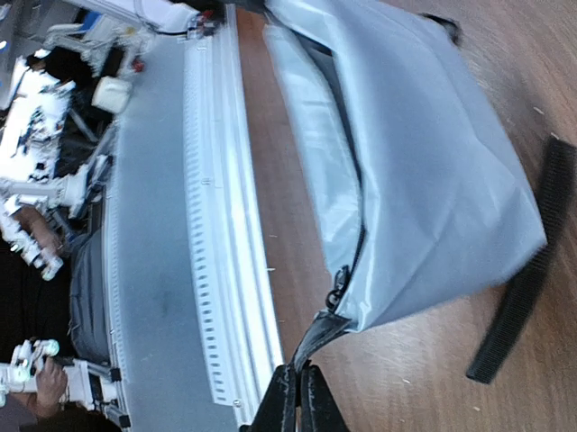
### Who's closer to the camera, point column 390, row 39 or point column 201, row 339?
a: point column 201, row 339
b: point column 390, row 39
b

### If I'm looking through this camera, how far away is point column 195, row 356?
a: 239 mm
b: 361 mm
b

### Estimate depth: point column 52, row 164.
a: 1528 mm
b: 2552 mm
b

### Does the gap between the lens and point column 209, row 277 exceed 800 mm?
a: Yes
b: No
b

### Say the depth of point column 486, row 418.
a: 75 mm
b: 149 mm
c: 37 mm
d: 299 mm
b

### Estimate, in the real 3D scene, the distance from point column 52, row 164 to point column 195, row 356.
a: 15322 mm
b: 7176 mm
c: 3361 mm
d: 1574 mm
c

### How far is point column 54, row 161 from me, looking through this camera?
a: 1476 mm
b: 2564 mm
b

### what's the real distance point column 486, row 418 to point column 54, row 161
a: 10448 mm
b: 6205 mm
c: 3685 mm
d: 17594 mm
c

